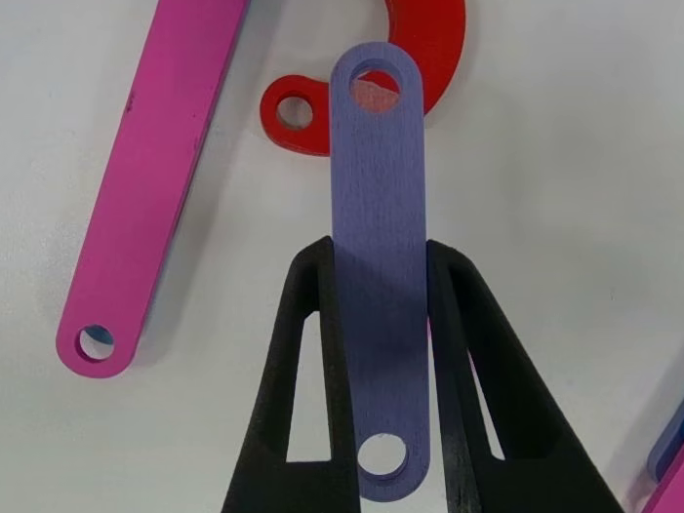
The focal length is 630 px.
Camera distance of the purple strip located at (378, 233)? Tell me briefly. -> Roughly 120 mm from the viewpoint.
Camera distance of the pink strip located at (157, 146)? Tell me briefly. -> Roughly 155 mm from the viewpoint.
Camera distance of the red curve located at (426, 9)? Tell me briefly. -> Roughly 163 mm from the viewpoint.
